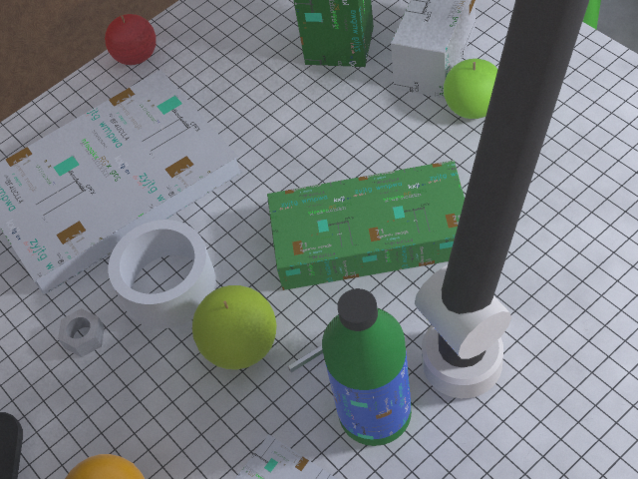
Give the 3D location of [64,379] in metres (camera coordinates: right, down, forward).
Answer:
(-0.249, 0.137, 0.969)

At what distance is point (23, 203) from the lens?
1.064 metres

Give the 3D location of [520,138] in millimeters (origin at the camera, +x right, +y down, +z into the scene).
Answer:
(134, -67, 670)

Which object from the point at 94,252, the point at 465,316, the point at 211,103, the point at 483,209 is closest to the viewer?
the point at 483,209

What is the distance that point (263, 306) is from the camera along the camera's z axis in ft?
3.017

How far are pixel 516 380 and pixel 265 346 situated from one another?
23.1 centimetres

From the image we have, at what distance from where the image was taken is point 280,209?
3.289 feet

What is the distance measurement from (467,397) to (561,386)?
86 mm

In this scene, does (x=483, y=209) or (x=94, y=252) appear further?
(x=94, y=252)

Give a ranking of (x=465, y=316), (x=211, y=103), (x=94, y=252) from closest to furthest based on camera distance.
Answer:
(x=465, y=316), (x=94, y=252), (x=211, y=103)

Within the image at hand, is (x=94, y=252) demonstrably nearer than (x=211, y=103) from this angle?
Yes

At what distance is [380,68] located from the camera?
3.775 ft

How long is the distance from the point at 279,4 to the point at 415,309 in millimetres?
466

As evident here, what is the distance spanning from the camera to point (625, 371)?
0.908 meters

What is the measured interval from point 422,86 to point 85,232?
1.311ft

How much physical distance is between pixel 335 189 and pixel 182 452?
0.983ft

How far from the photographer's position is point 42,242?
1030 millimetres

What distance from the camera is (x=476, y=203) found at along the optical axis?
2.394 ft

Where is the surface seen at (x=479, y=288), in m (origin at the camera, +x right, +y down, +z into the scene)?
(0.127, 0.039, 0.792)

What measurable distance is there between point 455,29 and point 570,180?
20.3cm

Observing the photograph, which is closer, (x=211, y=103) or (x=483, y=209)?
(x=483, y=209)

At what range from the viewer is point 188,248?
1013mm

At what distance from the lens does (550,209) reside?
1.015m
